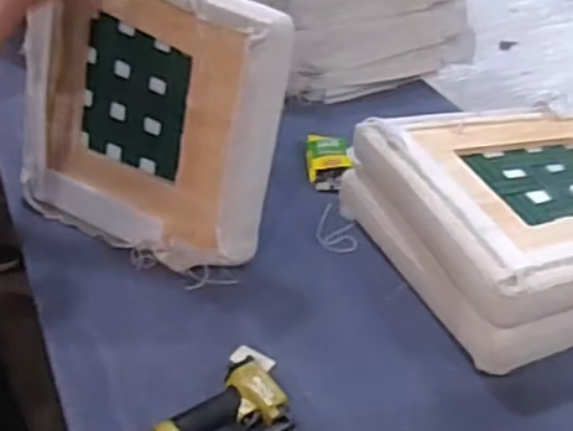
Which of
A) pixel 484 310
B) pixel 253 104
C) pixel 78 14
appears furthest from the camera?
pixel 78 14

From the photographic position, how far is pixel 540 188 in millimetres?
1318

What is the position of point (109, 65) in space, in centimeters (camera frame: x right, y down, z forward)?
(-29.5, -25.1, 134.3)

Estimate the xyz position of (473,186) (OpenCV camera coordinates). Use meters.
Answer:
(0.307, -0.048, 1.284)

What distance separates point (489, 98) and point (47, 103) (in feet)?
4.68

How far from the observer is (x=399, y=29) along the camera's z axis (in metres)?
1.94

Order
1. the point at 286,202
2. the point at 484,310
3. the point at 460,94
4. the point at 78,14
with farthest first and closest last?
the point at 460,94 > the point at 286,202 > the point at 78,14 > the point at 484,310

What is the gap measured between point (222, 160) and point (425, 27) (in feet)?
3.24

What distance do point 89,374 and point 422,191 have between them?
0.57m

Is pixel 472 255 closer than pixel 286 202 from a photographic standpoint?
Yes

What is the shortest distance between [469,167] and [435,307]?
0.26 metres

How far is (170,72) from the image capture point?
1253 millimetres

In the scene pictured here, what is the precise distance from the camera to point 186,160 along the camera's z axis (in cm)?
126.6

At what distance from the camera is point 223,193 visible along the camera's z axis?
3.996ft

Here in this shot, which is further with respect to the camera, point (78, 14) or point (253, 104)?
point (78, 14)

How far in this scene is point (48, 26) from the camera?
1.36 m

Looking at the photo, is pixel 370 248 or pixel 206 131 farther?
pixel 370 248

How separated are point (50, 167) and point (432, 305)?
0.74m

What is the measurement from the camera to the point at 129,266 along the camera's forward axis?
4.418 ft

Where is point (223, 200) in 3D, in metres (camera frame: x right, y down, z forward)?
(-0.096, -0.023, 1.218)

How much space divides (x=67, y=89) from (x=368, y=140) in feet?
1.74

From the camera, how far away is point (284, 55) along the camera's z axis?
1.15 m

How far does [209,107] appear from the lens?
120.5 centimetres
